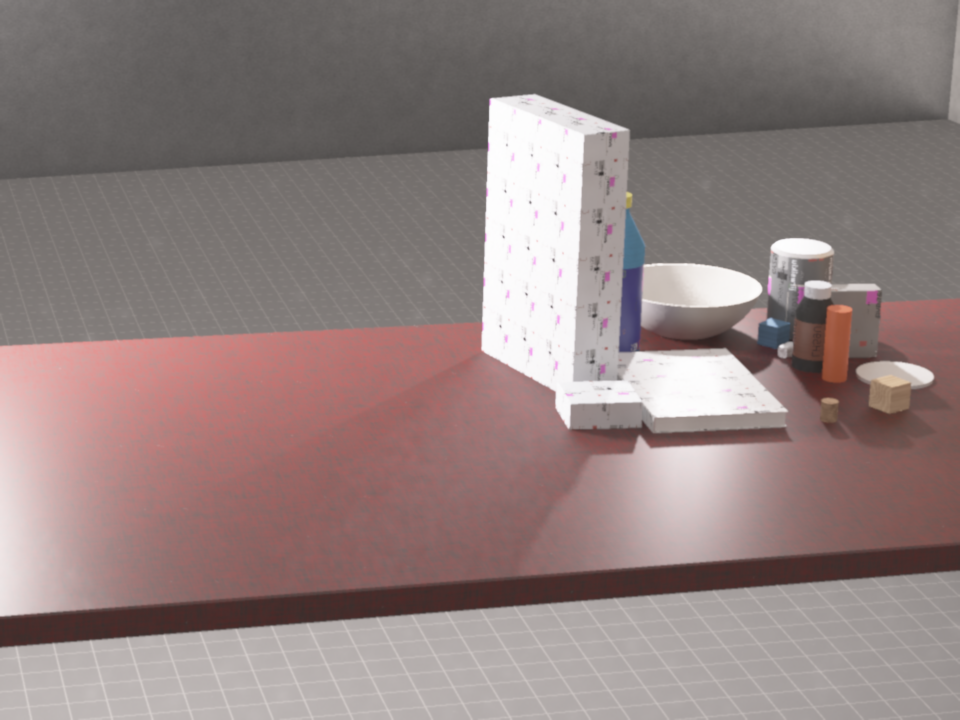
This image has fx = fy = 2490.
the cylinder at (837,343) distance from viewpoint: 281 cm
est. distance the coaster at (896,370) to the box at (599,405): 42 cm
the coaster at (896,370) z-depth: 286 cm
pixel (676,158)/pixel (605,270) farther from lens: Pixel (676,158)
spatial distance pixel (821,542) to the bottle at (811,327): 52 cm
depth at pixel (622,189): 269 cm
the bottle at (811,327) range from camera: 284 cm
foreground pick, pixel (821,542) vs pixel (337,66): Pixel (821,542)
